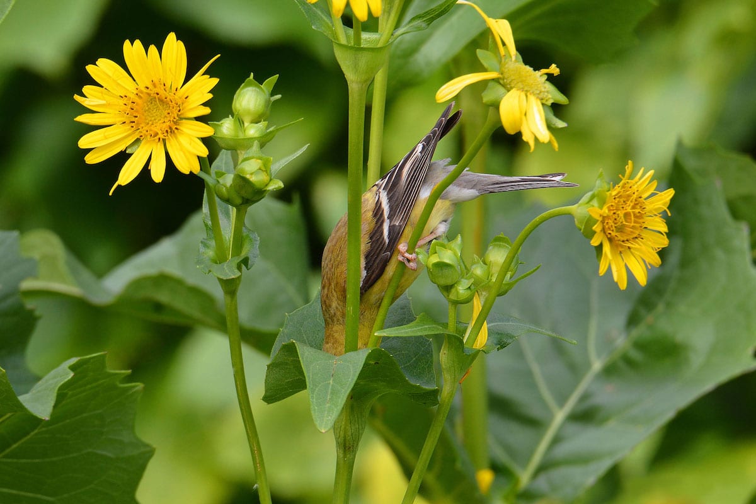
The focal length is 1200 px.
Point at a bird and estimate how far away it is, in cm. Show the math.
Pixel: (397, 227)
Edges: (322, 349), (461, 111)
Size in the image = sqrt((461 - 322)^2 + (349 - 111)^2) = 276 px
Physical size ≈ 10.4 cm
Distance from the camera = focal length * physical size / size in the image = 1200 * 10.4 / 276 = 45.2 cm
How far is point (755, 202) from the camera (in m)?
0.58
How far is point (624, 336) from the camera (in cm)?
59.3
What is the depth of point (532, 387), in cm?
59.8
